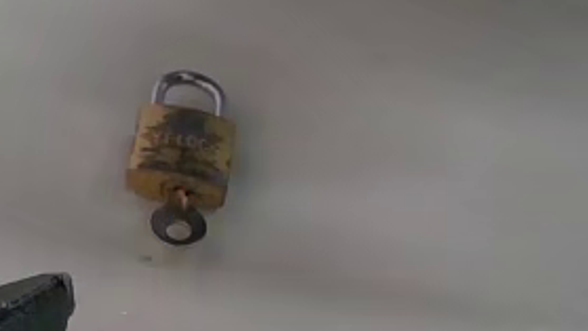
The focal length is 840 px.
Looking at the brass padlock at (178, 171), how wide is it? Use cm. About 2.2 cm across.
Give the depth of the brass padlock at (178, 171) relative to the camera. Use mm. 182 mm.
